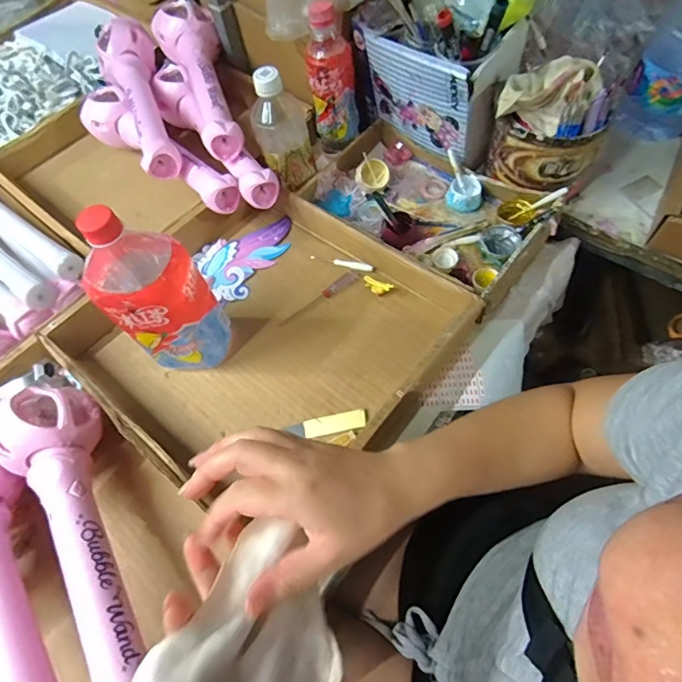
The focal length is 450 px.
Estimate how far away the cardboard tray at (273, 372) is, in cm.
52.5
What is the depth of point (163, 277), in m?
0.42
